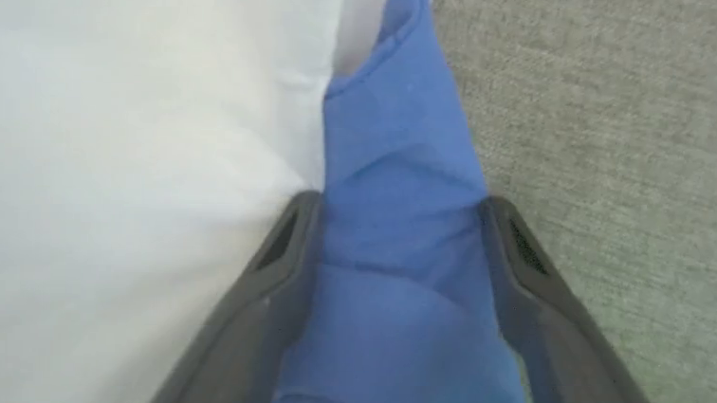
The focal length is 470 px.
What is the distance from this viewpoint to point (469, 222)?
0.326 ft

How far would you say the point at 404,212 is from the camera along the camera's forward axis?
10.1 cm

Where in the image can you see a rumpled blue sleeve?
(394, 110)

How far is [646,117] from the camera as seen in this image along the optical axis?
8.1cm

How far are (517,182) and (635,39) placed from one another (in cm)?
3.4

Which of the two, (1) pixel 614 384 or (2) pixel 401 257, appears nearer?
(1) pixel 614 384

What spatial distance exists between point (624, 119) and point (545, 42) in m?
0.020

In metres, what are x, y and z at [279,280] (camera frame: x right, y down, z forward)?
(-0.013, 0.013, 0.081)

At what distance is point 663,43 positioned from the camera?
7.8 centimetres

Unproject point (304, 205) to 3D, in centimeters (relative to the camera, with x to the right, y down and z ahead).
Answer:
(-1.1, 0.1, 10.0)

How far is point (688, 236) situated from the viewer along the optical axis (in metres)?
0.082

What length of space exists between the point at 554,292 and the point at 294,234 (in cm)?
4.8

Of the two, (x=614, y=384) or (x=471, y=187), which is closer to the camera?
(x=614, y=384)

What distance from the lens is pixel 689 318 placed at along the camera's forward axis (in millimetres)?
83

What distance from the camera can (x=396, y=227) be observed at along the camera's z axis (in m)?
0.101

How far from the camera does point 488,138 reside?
3.52 inches

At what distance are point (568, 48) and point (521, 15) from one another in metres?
0.011
